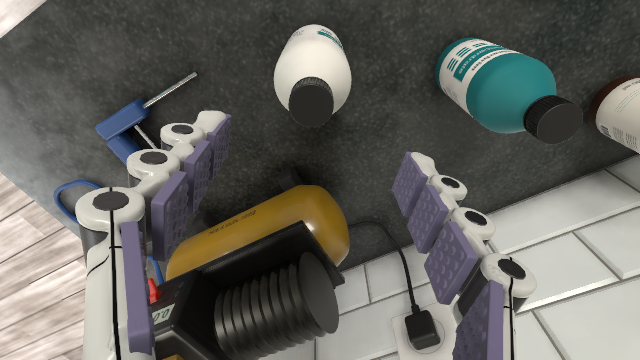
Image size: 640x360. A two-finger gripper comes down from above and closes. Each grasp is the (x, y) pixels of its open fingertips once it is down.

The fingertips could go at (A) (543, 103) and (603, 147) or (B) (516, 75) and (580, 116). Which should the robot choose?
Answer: B

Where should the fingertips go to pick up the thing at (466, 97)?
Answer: [[505, 145], [583, 95]]

